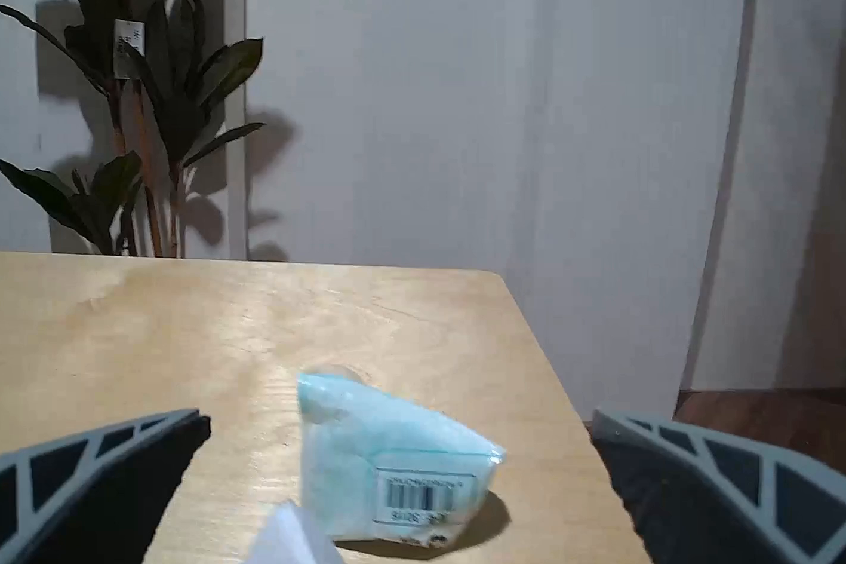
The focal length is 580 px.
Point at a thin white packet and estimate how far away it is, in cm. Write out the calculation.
Location: (396, 469)
Edges: (302, 443), (477, 511)
Size in pixels = √((477 − 302)² + (511 − 443)²) = 188 px
Actual size ≈ 7.3 cm
Distance from the camera = focal length × actual size ÷ size in pixels = 580 × 7.3 ÷ 188 = 22.5 cm
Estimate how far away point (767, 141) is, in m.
1.64
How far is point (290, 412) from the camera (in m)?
0.32
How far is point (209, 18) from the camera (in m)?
1.35
